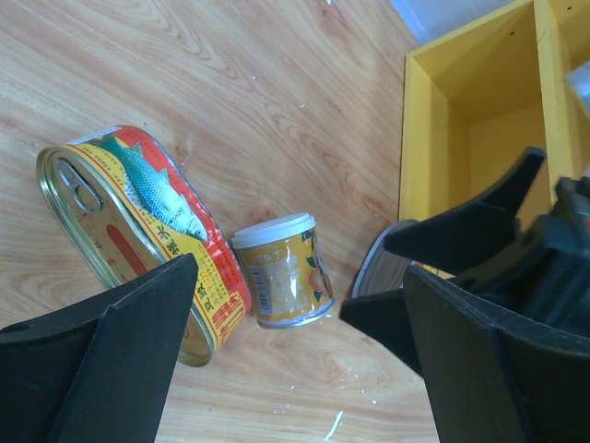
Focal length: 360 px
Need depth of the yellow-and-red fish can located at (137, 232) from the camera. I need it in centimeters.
I'd estimate 17.6 centimeters.
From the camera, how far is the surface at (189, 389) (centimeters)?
Its depth is about 25.5 centimeters.
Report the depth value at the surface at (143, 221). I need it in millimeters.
Around 178 millimeters.
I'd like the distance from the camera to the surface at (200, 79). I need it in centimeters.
29.4 centimeters or so.
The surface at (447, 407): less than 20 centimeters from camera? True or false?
True.
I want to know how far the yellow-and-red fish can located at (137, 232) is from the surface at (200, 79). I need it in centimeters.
Close to 16.9 centimeters.
